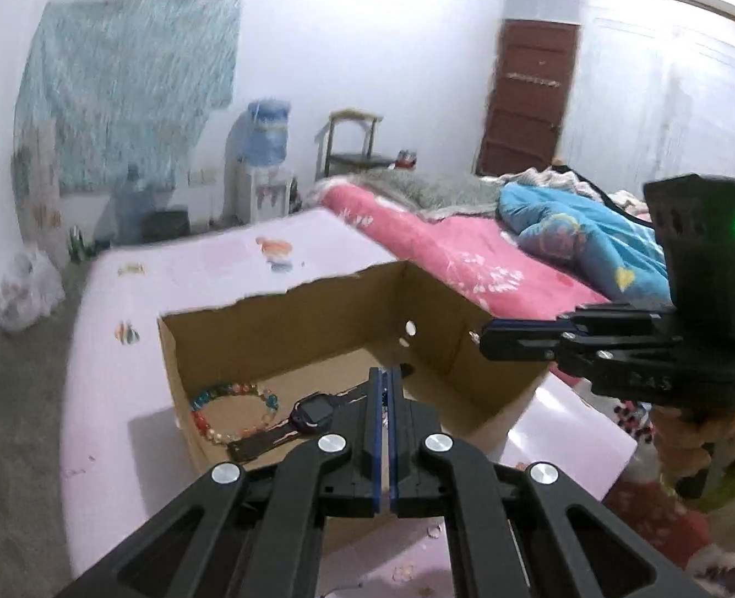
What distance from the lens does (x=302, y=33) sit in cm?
158.0

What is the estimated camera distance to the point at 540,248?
27.66 inches

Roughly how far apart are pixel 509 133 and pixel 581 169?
774mm

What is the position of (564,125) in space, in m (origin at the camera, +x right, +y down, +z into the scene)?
(1.615, -1.440, 2.181)

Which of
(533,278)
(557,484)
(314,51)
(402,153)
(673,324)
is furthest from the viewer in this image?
(314,51)

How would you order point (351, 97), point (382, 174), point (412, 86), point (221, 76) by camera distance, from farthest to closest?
1. point (412, 86)
2. point (351, 97)
3. point (221, 76)
4. point (382, 174)

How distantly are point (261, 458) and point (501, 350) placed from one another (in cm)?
23.7

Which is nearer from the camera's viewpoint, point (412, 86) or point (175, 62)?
point (175, 62)

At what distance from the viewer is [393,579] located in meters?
0.201

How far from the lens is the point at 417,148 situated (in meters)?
2.557

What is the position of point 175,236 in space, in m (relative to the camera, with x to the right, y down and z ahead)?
(-0.937, -0.301, 1.440)

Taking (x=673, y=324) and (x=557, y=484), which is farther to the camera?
(x=673, y=324)

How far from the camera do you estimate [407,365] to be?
41.5 cm

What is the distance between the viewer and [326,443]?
0.263 feet

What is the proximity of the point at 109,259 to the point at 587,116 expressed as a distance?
3.031 metres

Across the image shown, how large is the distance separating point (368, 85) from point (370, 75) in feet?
0.257

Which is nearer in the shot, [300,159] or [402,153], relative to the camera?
[402,153]

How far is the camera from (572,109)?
2.073m

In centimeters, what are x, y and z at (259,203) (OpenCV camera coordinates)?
(-63.3, -55.5, 184.8)

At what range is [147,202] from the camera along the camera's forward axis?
150.1 cm

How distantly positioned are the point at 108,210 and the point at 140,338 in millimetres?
1651

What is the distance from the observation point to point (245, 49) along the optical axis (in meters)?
1.462

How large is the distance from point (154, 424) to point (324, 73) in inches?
86.25
